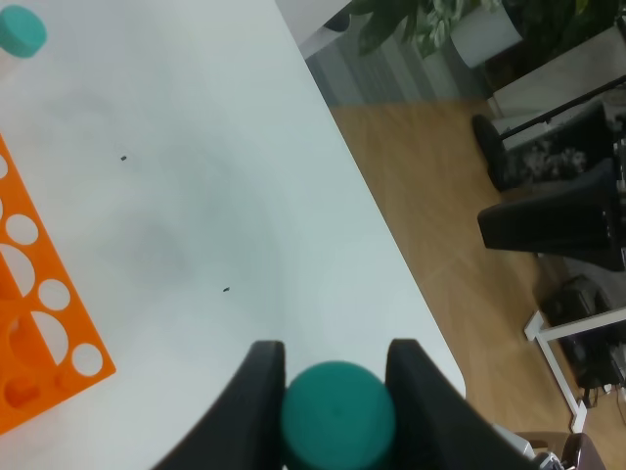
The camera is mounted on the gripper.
nearer item, the point at 172,213 vs the cap near 337,419	the cap near 337,419
the point at 292,66 or the point at 156,110 farther away	the point at 292,66
depth of the point at 577,337	341.6 centimetres
3D distance between the point at 172,213 and the cap near 337,419	38.2 centimetres
the point at 547,315 camera depth	333.4 centimetres
